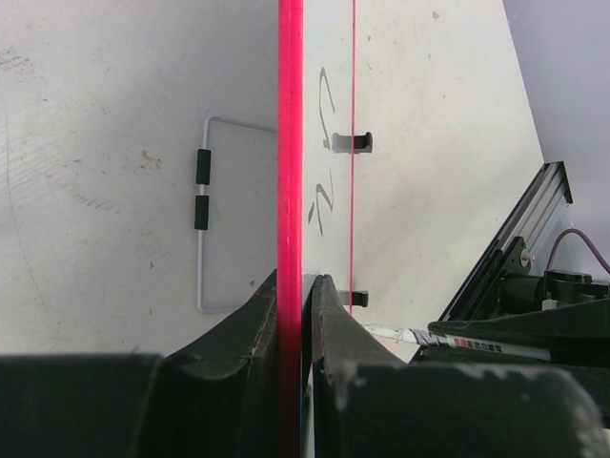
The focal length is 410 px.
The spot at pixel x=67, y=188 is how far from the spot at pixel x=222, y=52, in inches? 6
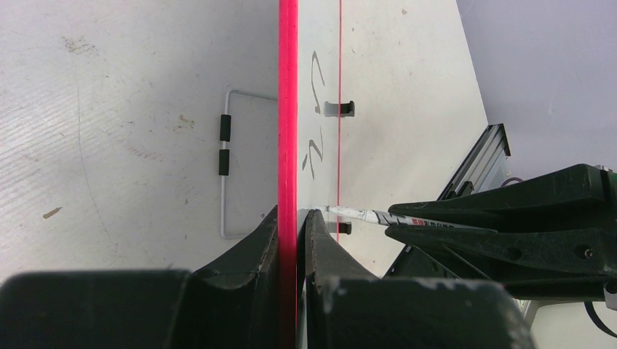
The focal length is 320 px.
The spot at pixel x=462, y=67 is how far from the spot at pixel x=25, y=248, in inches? 28
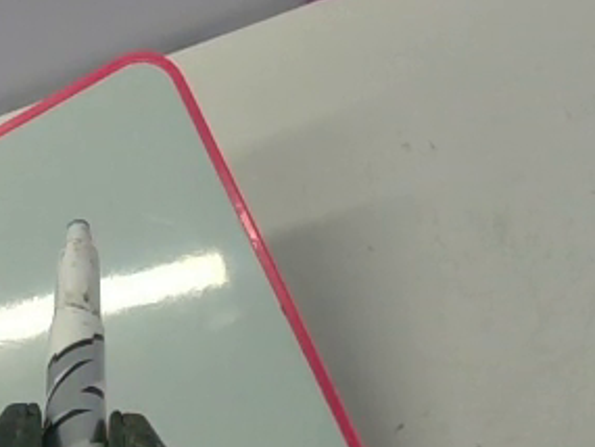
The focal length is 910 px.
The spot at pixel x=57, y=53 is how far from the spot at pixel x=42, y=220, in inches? 13
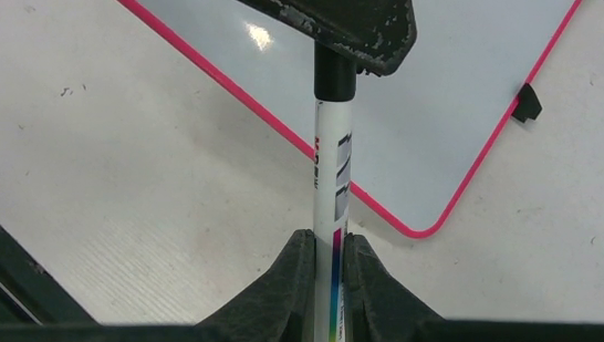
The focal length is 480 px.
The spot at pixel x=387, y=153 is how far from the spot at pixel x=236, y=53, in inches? 5
